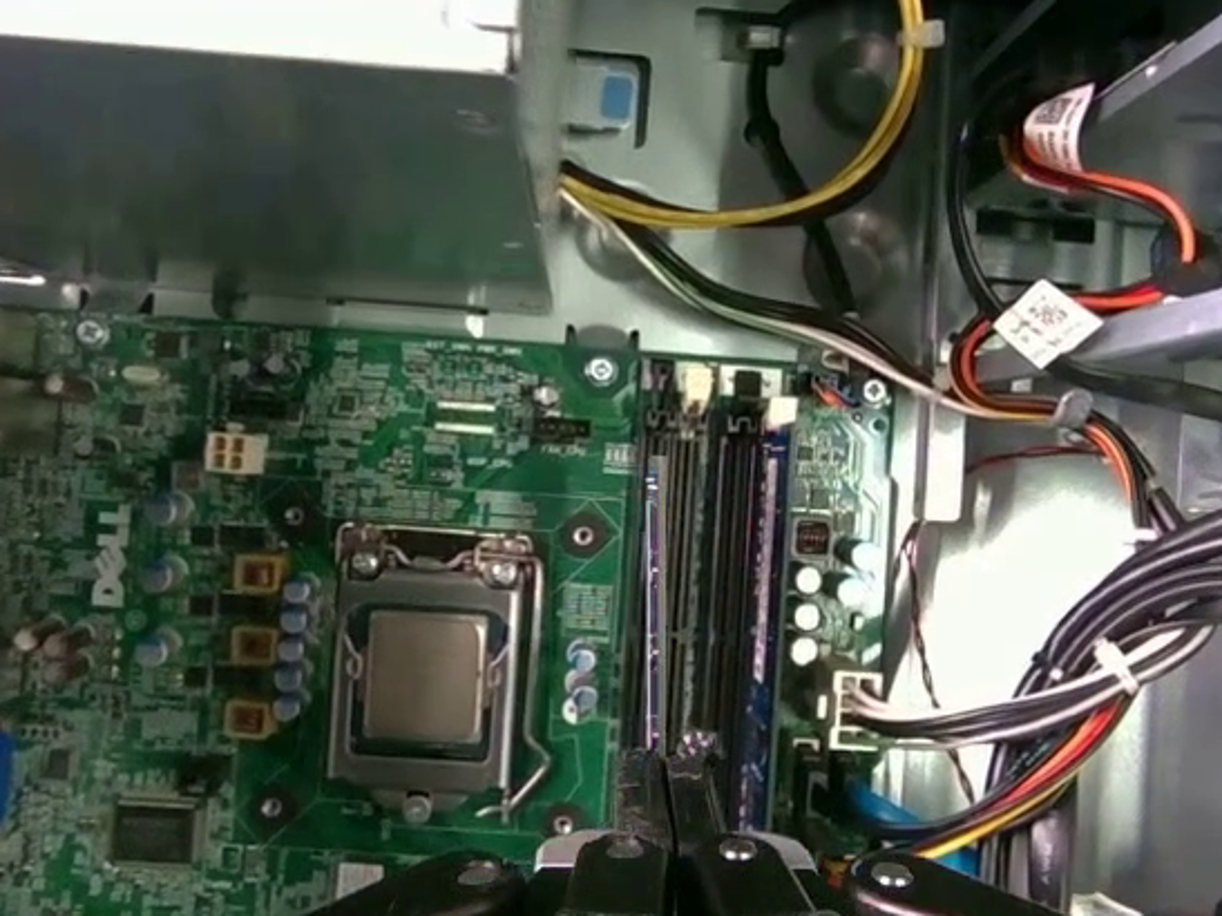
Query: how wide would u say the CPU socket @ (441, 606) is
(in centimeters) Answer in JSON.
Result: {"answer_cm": 5.0}
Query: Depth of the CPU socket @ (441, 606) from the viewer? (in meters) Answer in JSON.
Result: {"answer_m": 0.225}
